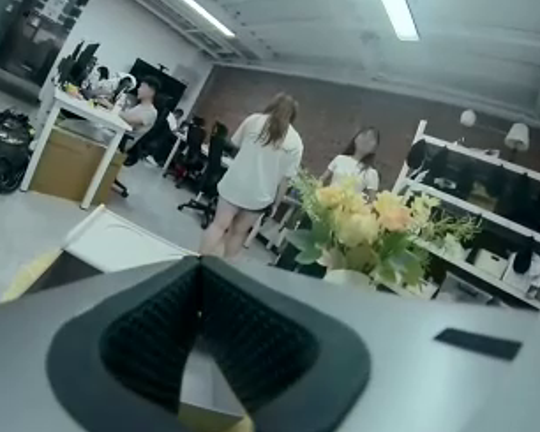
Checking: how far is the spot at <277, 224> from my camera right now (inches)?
About 143.4 in.

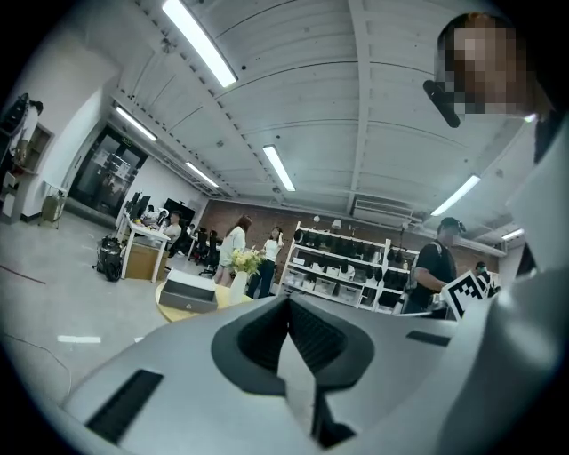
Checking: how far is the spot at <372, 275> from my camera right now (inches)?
About 89.1 in.

